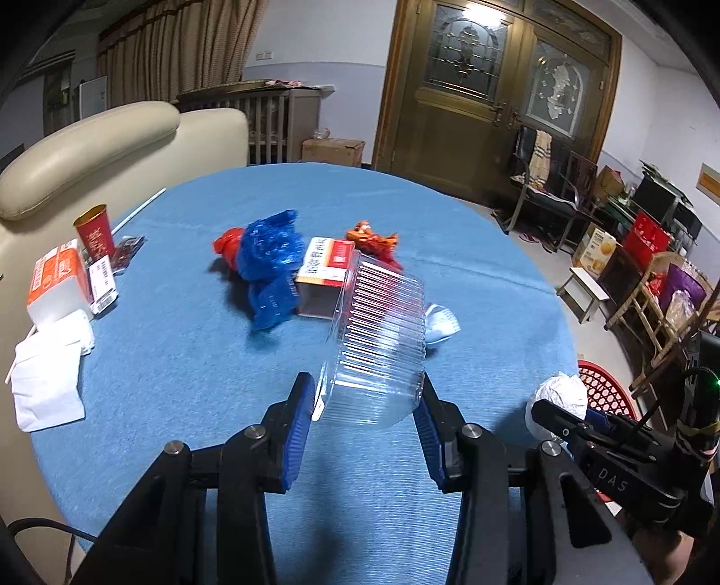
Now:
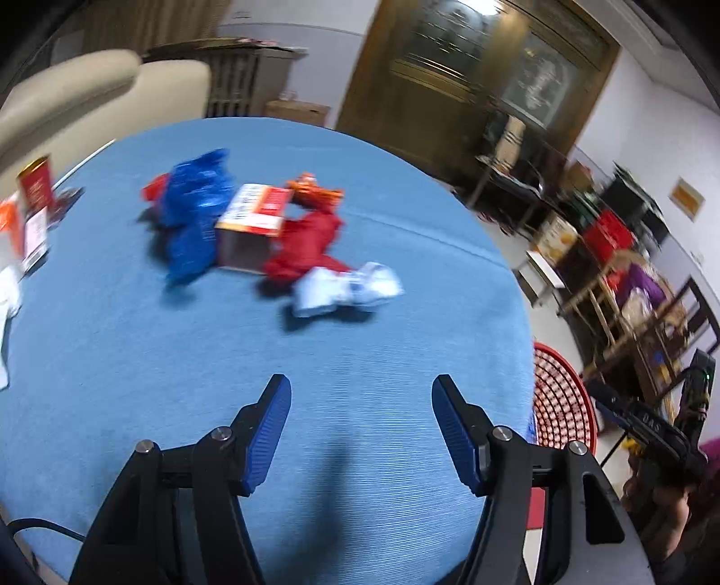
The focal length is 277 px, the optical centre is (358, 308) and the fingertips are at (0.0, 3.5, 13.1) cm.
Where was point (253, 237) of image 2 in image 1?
[326, 288]
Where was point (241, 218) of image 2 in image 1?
[315, 271]
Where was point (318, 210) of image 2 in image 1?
[377, 257]
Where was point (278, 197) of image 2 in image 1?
[343, 250]
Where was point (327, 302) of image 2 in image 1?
[395, 342]
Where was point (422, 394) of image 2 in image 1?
[480, 417]
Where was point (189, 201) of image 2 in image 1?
[272, 259]
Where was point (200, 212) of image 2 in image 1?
[283, 268]
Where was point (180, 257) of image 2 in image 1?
[266, 308]
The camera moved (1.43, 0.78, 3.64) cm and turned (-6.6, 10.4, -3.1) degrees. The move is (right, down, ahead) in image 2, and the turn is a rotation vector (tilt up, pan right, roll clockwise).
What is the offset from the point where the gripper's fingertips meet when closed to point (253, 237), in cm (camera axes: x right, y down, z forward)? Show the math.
Match in image 1: (326, 288)
Lens distortion: too large to triangulate
Depth: about 20.6 cm
Right of the camera: about -8.5 cm
Down from the camera: about -5.8 cm
From the fingertips = (right, down, depth) - fingertips = (-8.5, -5.8, 20.6) - (0.0, 3.5, 13.1) = (-8.5, -9.3, 7.5) cm
Is that point where the fingertips would close? no
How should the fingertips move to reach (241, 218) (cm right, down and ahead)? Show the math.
Match in image 1: (315, 271)
Lens distortion: too large to triangulate
Depth: about 20.7 cm
Right of the camera: about -9.8 cm
Down from the camera: about -7.5 cm
From the fingertips = (right, down, depth) - fingertips = (-9.8, -7.5, 20.7) - (0.0, 3.5, 13.1) = (-9.8, -11.0, 7.6) cm
Is that point where the fingertips would close? no
